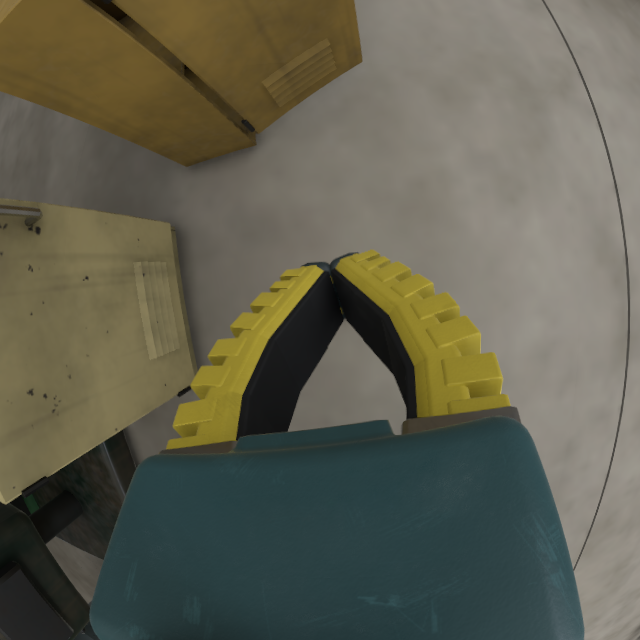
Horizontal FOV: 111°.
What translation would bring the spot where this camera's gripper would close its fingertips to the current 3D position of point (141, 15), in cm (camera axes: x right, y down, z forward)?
(-21.5, -34.1, 8.3)

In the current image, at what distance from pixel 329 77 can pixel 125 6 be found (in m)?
0.483

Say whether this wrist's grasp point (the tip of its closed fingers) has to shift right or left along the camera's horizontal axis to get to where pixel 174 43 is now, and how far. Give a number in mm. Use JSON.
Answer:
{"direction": "left", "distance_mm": 200}

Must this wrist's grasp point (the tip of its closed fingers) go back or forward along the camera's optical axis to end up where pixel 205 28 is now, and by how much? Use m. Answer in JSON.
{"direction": "forward", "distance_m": 0.162}

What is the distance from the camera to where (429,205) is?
2.154 ft

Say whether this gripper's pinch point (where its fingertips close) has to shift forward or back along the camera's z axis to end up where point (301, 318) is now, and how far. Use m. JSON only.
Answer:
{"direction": "back", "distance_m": 0.026}

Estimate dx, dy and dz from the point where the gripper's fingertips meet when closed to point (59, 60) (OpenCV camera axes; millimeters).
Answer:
(-341, -319, 89)

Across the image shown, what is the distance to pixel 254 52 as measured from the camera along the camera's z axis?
0.400 meters

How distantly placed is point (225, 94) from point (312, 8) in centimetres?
21.2

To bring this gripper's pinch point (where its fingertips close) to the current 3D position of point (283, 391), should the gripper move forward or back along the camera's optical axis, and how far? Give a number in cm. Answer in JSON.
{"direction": "back", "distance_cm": 3.6}

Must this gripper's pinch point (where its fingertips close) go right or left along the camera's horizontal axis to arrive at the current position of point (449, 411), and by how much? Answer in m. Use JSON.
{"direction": "right", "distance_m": 0.018}

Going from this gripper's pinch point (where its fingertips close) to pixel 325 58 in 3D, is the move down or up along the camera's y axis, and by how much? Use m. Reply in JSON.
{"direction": "up", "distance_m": 0.499}

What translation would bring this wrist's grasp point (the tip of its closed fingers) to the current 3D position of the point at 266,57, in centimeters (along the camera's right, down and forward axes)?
(-9.8, -43.0, 28.7)

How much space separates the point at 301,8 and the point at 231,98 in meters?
0.205

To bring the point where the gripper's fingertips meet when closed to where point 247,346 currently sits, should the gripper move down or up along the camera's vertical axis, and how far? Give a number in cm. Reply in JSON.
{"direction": "down", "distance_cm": 2.1}

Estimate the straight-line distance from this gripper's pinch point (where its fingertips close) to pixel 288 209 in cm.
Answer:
62.5

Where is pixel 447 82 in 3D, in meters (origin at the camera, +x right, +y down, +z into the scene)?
(0.302, -0.563, 0.597)

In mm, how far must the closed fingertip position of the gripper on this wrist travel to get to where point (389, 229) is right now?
588

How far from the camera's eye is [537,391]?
0.667 m

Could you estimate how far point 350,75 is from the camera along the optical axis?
63.5cm
